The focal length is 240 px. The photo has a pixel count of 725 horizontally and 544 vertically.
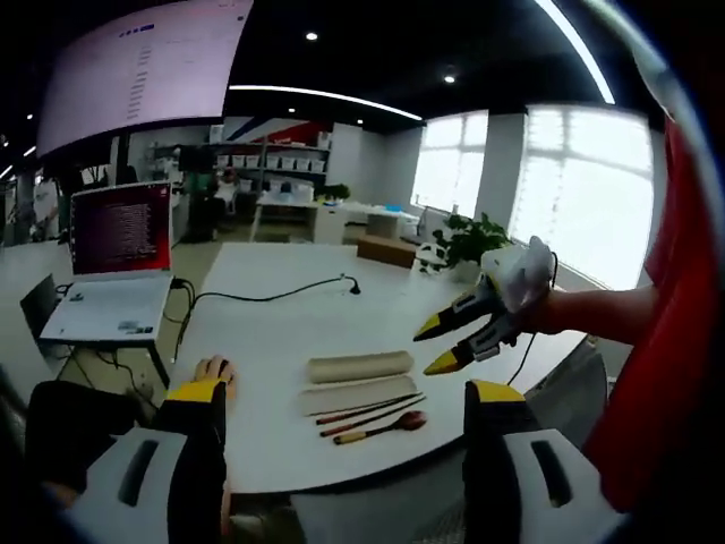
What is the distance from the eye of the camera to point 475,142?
293.6 cm

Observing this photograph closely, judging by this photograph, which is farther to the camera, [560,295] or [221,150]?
[221,150]

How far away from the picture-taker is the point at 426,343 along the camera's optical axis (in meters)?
0.620

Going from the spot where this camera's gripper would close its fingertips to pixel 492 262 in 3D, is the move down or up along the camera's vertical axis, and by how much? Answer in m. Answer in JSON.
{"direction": "up", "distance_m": 0.064}

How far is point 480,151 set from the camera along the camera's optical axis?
9.371 feet

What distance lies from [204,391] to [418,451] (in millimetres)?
380

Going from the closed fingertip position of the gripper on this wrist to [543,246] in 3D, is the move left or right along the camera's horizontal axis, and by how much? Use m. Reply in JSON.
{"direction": "right", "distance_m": 0.191}

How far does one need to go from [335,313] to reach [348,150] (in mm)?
5474

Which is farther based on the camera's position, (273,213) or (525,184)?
(273,213)

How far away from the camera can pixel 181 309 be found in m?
1.607

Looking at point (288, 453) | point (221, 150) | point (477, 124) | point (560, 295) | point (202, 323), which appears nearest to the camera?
point (560, 295)

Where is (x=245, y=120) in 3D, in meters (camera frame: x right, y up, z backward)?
(-2.596, 3.608, -4.299)

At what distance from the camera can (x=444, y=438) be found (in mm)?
341

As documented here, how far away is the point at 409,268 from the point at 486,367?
0.716 m

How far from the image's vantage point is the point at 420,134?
13.630 ft

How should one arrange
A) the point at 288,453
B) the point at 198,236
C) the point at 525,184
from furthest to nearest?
the point at 198,236 > the point at 525,184 > the point at 288,453

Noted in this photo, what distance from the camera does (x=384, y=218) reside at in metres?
3.448

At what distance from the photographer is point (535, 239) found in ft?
0.636

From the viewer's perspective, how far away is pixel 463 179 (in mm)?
3244

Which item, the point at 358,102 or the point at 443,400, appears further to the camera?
the point at 358,102

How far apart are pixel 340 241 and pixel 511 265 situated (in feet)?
9.901

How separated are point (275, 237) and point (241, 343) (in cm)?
321.8

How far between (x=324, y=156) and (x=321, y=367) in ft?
18.024

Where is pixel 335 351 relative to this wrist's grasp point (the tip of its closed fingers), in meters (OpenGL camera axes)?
(-0.046, -0.129, -0.418)

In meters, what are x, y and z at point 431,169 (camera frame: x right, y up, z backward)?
(1.370, 1.947, -3.958)

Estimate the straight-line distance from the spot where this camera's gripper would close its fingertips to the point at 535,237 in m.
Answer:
0.221

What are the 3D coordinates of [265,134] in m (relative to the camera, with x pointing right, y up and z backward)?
(-2.124, 3.296, -4.617)
